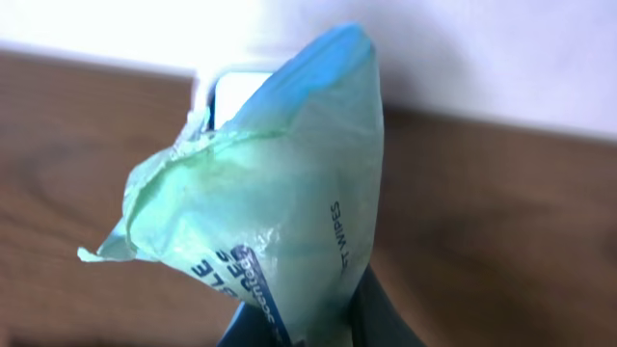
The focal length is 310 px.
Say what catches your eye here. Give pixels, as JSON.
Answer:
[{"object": "scanner", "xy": [236, 96]}, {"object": "wipes pack", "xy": [280, 193]}]

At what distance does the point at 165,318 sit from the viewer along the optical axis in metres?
0.210

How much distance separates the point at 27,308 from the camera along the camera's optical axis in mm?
211

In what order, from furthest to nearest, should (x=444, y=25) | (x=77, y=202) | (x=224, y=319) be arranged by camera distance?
(x=77, y=202), (x=224, y=319), (x=444, y=25)

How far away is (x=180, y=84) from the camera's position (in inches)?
10.84

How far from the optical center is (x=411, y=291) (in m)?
0.218

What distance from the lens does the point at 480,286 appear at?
0.220 metres

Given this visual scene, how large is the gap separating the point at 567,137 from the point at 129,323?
36.8 cm

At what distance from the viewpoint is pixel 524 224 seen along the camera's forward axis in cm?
23.6

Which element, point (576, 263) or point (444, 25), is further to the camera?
point (576, 263)

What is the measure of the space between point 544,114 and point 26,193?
40.7cm

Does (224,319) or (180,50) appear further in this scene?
(180,50)

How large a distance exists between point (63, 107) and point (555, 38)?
1.189ft

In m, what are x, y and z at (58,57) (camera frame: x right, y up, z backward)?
(-0.223, 0.104, -0.279)

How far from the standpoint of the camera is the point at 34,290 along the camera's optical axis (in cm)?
21.5

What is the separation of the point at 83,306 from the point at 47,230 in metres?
0.064

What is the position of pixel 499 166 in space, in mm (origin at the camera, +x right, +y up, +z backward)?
(158, 5, -252)

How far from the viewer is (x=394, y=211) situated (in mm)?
238
